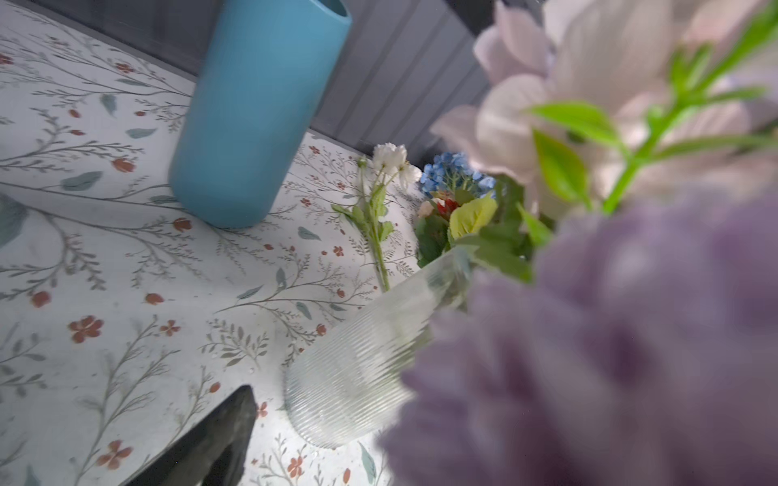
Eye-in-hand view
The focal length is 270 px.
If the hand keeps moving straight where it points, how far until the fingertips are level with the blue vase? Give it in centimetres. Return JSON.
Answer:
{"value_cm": 16.6}
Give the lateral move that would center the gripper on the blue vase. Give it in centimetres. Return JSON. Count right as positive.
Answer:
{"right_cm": -9.8}
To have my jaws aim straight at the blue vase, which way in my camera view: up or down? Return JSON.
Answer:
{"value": "up"}
